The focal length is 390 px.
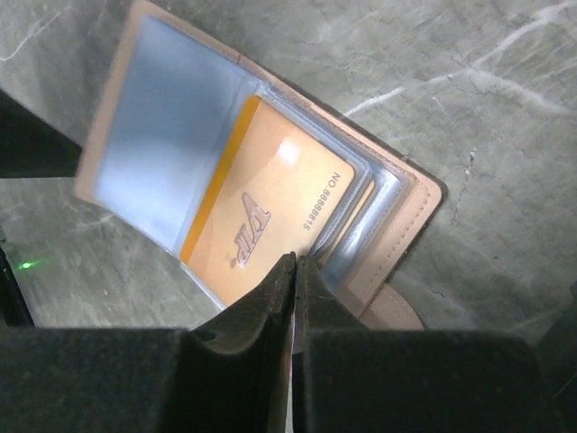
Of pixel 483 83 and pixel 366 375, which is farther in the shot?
pixel 483 83

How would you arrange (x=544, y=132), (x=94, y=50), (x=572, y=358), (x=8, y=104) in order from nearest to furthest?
(x=572, y=358) → (x=544, y=132) → (x=8, y=104) → (x=94, y=50)

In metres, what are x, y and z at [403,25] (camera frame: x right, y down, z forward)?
(0.038, -0.063, 0.127)

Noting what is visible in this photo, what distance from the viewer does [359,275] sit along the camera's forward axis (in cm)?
14.5

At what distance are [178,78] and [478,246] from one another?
14.3cm

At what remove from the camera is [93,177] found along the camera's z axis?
20.9cm

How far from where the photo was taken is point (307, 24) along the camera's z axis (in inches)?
5.80

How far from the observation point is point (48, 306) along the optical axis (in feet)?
1.02

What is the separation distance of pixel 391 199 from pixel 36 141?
0.18m

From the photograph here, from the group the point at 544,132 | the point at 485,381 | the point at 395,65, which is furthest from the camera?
the point at 395,65

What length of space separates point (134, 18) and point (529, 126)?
0.606ft

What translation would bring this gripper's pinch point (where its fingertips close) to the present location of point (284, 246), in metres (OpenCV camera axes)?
(-0.004, -0.006, 0.008)

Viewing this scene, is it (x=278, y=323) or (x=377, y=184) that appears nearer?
(x=278, y=323)

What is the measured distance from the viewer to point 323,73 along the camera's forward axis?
0.15 metres

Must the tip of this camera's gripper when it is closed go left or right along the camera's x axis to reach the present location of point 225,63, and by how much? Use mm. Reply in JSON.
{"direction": "left", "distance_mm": 29}

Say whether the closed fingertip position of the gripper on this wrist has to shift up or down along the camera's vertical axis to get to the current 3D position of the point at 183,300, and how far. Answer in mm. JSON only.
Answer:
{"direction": "down", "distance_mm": 27}

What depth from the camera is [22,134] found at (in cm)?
19.6

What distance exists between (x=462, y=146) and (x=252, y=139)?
0.08m

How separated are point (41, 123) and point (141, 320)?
0.12 metres

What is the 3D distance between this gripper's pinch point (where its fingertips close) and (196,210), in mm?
58

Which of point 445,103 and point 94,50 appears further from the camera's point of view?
point 94,50

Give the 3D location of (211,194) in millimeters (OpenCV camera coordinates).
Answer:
(-34, -10, 174)

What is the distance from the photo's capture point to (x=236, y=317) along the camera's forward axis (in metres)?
0.09

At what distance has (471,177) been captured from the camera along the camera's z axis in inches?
4.76

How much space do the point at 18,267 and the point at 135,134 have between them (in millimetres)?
219

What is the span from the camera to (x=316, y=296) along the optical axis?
0.326ft

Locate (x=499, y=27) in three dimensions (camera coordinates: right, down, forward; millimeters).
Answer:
(62, -56, 111)
